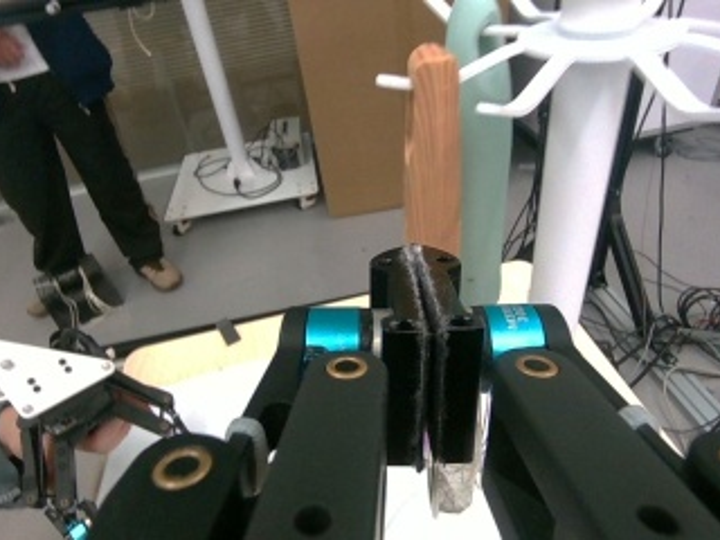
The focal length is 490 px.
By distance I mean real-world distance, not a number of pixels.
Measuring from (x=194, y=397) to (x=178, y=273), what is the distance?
1306mm

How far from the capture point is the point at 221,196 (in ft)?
6.99

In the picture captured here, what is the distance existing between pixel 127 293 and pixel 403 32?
1356 millimetres

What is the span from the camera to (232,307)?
1.68 metres

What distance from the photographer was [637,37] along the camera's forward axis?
0.401 ft

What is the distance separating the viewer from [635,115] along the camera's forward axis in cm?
120.6

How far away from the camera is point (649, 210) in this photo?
5.971 ft

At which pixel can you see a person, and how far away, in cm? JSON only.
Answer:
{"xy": [52, 124], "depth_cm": 139.3}

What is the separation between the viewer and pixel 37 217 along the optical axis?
5.043ft

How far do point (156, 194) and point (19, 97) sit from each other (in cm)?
110.0

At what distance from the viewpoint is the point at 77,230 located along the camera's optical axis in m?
1.68

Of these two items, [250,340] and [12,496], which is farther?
[250,340]

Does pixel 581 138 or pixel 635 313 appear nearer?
pixel 581 138

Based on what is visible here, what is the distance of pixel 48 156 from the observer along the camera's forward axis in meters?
1.45

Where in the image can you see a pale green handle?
(480, 136)

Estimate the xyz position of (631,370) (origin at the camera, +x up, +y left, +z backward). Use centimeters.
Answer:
(-26.1, -70.4, -126.4)

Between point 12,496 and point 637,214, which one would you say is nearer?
point 12,496

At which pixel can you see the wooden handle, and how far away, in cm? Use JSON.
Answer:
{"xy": [433, 145], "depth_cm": 14.1}

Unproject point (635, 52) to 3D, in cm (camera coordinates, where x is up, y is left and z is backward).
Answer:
(5.2, -6.6, -11.6)

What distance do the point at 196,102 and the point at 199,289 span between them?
44.01 inches
